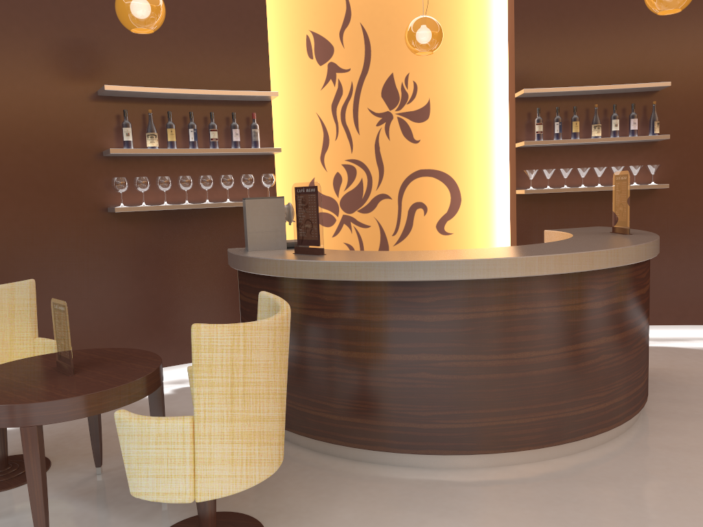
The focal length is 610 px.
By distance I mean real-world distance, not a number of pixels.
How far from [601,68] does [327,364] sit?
13.0ft

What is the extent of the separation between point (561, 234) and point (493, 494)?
87.2 inches

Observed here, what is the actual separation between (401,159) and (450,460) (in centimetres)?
365

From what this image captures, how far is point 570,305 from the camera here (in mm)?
3122

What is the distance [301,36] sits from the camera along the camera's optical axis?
587 cm

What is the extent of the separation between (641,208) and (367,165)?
260 cm

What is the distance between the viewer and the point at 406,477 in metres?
3.08

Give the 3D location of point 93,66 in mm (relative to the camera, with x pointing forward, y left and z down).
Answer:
(4493, 1908, -1457)

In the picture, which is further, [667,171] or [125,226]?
[667,171]

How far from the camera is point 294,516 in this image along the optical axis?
2.75 metres

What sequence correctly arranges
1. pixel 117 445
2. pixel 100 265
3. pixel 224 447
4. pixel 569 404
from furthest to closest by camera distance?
pixel 100 265 > pixel 117 445 > pixel 569 404 > pixel 224 447

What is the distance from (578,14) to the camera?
17.8 ft

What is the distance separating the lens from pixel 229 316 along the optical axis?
516 centimetres

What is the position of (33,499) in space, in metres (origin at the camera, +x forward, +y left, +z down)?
(2.42, 1.26, 0.94)

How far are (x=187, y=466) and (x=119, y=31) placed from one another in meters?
3.63

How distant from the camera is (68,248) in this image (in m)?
4.48

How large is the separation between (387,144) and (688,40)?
2.82 m

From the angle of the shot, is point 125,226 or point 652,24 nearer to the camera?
point 125,226

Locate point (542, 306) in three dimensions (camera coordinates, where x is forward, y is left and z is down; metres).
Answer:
(3.07, -0.96, 0.22)

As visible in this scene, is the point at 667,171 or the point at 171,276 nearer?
the point at 171,276

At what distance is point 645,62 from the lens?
5.43 m

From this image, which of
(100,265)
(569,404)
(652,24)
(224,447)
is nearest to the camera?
(224,447)

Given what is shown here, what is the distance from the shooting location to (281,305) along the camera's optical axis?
2.55m
